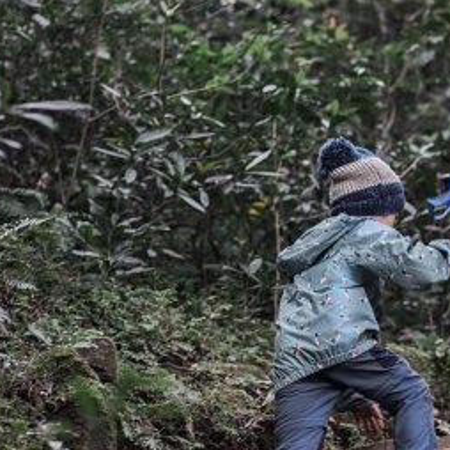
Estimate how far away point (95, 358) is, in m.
5.016
